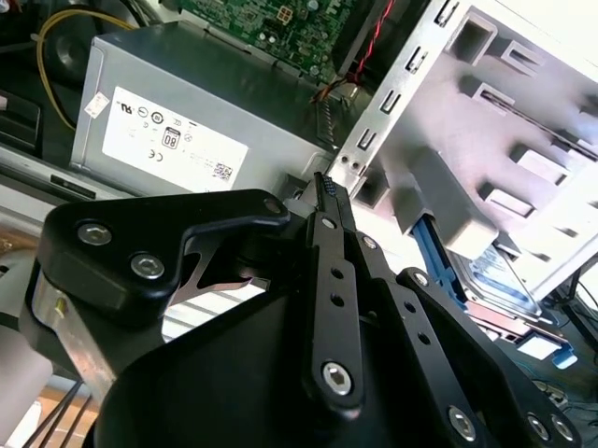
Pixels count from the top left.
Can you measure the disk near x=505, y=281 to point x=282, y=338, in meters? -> 0.306
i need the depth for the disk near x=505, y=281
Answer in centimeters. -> 32.0
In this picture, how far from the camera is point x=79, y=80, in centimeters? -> 33.8
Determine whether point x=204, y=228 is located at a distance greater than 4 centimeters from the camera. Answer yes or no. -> yes
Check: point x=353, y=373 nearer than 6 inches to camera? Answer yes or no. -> yes
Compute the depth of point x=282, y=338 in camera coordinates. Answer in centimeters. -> 7.7
